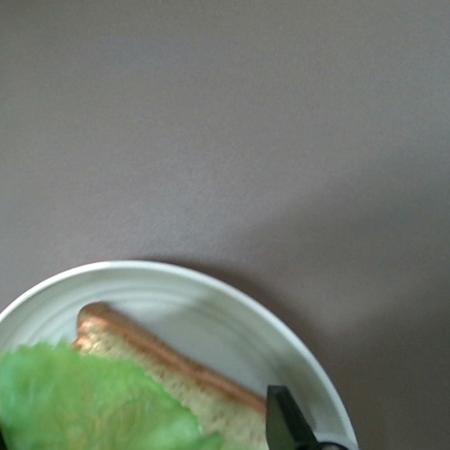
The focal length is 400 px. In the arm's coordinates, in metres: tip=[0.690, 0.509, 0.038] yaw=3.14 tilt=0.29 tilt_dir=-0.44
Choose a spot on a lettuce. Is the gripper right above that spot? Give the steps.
Lettuce: pixel (90, 418)
Going straight down, the gripper lands at: (153, 394)
Offset right in the image ≈ -0.011 m
Offset up in the image ≈ 0.004 m
Image right, in the arm's axes = (cos(yaw), sin(yaw)) = (cos(3.14), sin(3.14)) = (-1.000, 0.002)
Image up, in the arm's axes = (-sin(yaw), cos(yaw)) = (-0.002, -1.000)
Move = offset right × image right + offset up × image up = -0.011 × (-1.000, 0.002) + 0.004 × (-0.002, -1.000) = (0.011, -0.004) m
New position = tip + move = (0.690, 0.509) + (0.011, -0.004) = (0.701, 0.505) m
Distance to move = √(0.011² + (-0.004)²) = 0.012 m
Lined up (within 0.02 m)? 0.012 < 0.02, so yes
